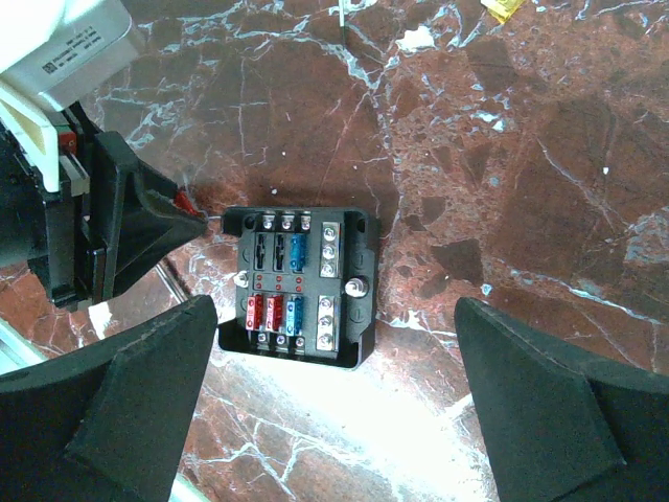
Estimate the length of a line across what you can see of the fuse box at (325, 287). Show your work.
Real size ≈ 8.3 cm
Edge pixels: (236, 285), (375, 289)
Size in pixels = √((375 − 236)² + (289 − 285)²) = 139 px
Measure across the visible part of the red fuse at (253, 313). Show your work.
Real size ≈ 1.9 cm
Edge pixels: (253, 330), (255, 295)
Size in pixels = √((255 − 253)² + (330 − 295)²) = 35 px
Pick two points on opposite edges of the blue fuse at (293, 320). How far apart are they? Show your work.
Real size ≈ 2.0 cm
Edge pixels: (293, 335), (295, 298)
Size in pixels = √((295 − 293)² + (335 − 298)²) = 37 px
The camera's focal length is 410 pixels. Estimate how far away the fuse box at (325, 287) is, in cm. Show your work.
Depth = focal length × real size / size in pixels = 410 × 8.3 / 139 = 24.5 cm
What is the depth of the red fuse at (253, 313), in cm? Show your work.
Depth = focal length × real size / size in pixels = 410 × 1.9 / 35 = 22.3 cm
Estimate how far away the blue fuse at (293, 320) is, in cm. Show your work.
Depth = focal length × real size / size in pixels = 410 × 2.0 / 37 = 22.2 cm
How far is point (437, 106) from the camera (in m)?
0.231
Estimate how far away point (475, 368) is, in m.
0.117
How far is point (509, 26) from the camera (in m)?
0.220
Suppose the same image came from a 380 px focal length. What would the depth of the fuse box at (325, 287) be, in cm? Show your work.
Depth = focal length × real size / size in pixels = 380 × 8.3 / 139 = 22.7 cm
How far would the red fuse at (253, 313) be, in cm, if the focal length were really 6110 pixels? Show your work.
Depth = focal length × real size / size in pixels = 6110 × 1.9 / 35 = 331.7 cm
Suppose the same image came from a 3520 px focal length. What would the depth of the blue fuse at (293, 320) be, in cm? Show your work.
Depth = focal length × real size / size in pixels = 3520 × 2.0 / 37 = 190.3 cm
